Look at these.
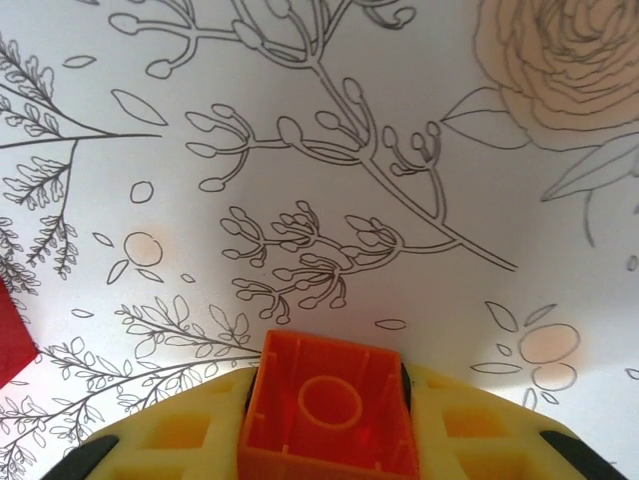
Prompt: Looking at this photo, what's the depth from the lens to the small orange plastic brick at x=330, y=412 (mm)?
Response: 87 millimetres

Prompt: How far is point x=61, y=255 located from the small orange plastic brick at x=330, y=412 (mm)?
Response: 72 millimetres

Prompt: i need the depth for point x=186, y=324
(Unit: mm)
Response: 96 millimetres

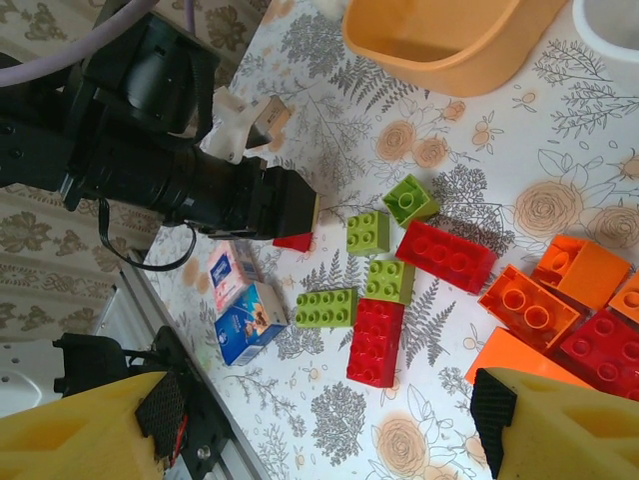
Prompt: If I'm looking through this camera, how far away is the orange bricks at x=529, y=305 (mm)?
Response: 232 millimetres

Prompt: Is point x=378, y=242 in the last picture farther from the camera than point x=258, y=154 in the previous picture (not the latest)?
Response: yes

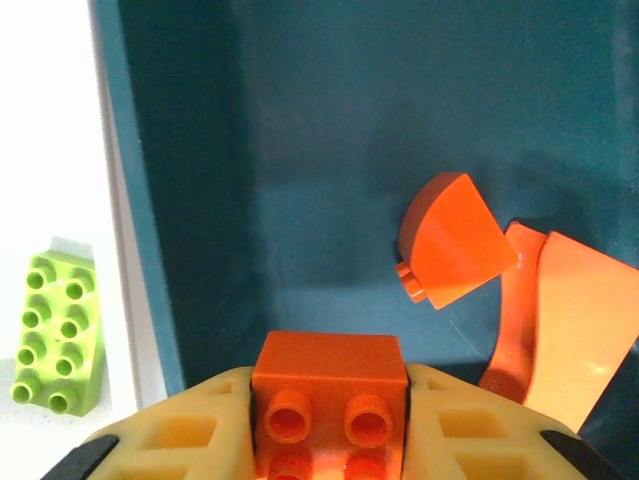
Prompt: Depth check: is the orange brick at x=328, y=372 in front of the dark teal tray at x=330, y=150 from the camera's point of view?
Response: yes

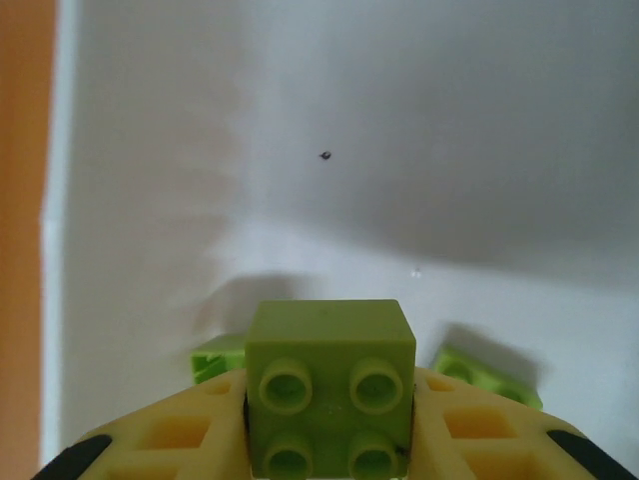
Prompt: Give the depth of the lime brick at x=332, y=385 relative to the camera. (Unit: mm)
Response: 70 millimetres

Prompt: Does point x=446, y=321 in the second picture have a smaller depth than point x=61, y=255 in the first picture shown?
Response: no

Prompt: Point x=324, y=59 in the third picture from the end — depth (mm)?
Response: 461 millimetres

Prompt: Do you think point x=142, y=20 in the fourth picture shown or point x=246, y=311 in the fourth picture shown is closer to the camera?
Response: point x=142, y=20 in the fourth picture shown

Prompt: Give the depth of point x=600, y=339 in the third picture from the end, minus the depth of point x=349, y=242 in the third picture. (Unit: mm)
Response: 55 millimetres

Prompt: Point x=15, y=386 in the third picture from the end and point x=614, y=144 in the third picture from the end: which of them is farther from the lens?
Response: point x=15, y=386 in the third picture from the end

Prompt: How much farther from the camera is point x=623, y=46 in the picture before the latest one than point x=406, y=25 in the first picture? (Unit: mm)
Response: 67 millimetres

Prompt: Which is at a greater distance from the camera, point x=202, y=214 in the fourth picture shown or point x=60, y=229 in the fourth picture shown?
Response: point x=202, y=214 in the fourth picture shown

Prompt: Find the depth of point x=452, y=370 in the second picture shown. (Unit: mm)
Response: 271 millimetres

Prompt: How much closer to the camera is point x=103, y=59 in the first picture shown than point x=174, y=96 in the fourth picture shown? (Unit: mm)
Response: 38 millimetres

